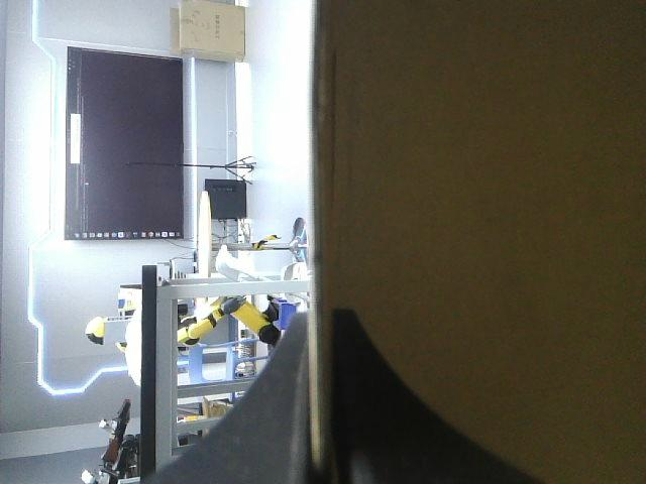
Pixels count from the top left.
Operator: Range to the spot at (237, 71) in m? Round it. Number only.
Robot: 5.8
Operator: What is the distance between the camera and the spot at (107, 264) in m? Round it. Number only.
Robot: 5.4
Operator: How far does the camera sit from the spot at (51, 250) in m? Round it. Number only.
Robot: 5.2
